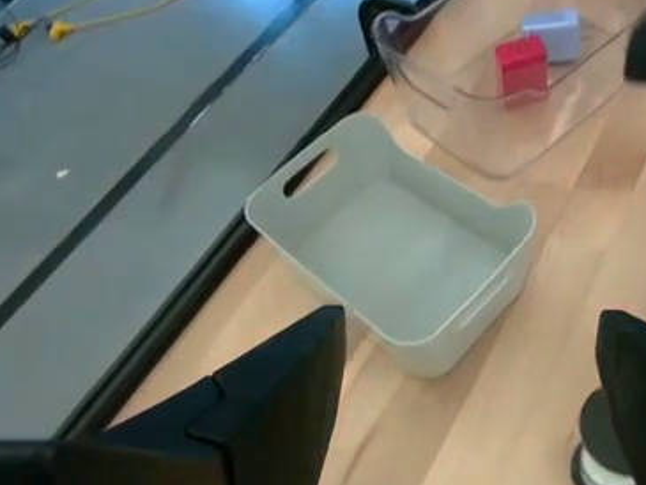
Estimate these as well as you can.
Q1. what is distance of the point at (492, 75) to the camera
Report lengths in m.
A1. 0.580 m

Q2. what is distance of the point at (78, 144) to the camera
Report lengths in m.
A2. 2.150 m

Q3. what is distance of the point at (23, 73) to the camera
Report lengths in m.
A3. 2.533 m

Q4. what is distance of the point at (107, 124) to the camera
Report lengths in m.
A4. 2.169 m

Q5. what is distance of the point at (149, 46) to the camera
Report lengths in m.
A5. 2.399 m

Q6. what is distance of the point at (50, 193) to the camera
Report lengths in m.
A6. 2.028 m

